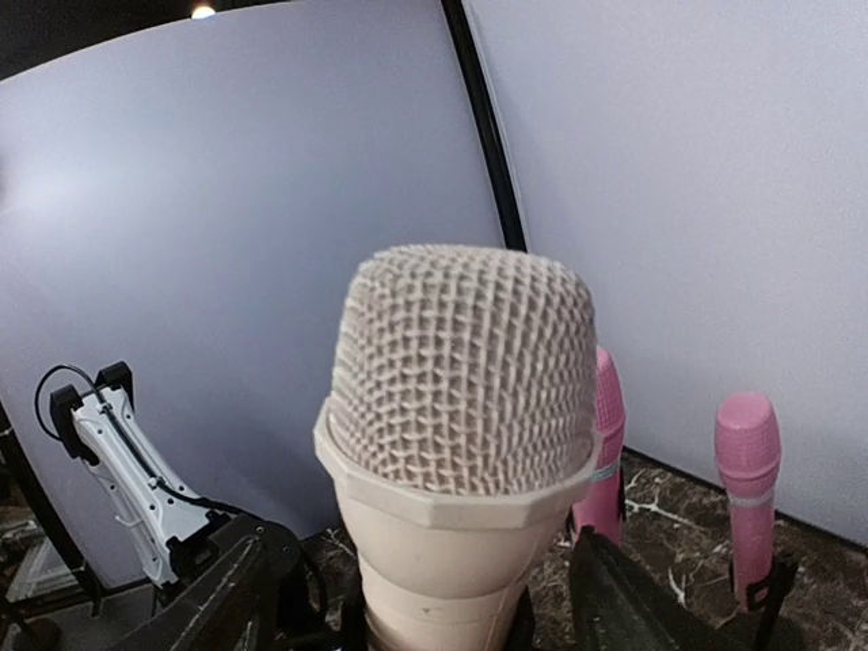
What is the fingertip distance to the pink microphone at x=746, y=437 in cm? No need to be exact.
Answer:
22 centimeters
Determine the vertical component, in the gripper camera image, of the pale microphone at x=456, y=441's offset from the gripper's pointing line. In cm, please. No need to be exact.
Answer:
4 centimeters up
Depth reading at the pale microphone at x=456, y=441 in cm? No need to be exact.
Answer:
7 centimeters
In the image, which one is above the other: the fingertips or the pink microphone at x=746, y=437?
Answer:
the pink microphone at x=746, y=437
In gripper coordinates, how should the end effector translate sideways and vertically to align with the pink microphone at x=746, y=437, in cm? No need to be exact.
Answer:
18 centimeters right, then 6 centimeters down
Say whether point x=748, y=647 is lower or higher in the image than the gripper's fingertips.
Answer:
lower
